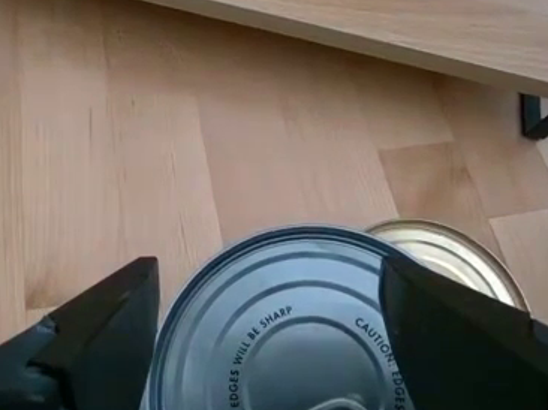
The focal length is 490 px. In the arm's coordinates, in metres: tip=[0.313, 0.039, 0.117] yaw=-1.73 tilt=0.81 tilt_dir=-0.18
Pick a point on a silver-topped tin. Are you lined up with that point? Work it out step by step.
Silver-topped tin: pixel (292, 361)
Going straight down, the gripper lands at: (257, 306)
Error right in the image ≈ 0.009 m
Error up in the image ≈ -0.015 m
Image right, in the arm's axes = (cos(yaw), sin(yaw)) = (cos(-1.73), sin(-1.73)) = (-0.159, -0.987)
Image up, in the arm's axes = (-sin(yaw), cos(yaw)) = (0.987, -0.159)
Move = error right × image right + error up × image up = 0.009 × (-0.159, -0.987) + (-0.015) × (0.987, -0.159) = (-0.016, -0.006) m
Target = tip + move = (0.313, 0.039) + (-0.016, -0.006) = (0.297, 0.033) m
Distance to move = √((-0.016)² + (-0.006)²) = 0.017 m
Lined up (within 0.02 m)? 0.017 < 0.02, so yes
